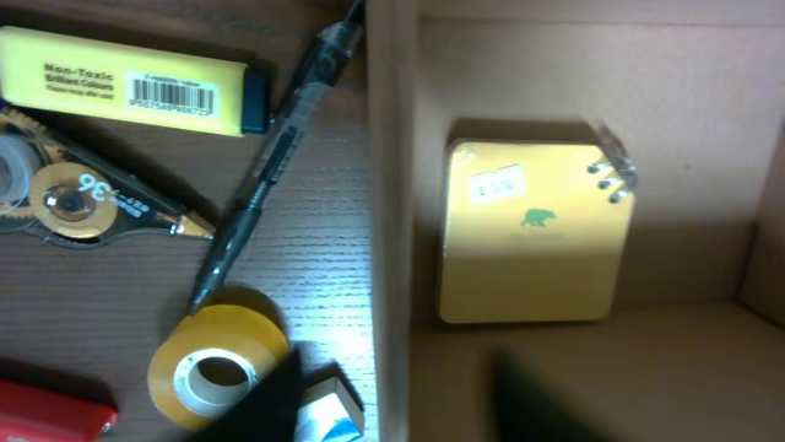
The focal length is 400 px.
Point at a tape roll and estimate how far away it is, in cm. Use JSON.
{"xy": [225, 345], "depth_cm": 16.1}
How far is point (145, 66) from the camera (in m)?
0.130
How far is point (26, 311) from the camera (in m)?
0.167
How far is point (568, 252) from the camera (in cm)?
16.9
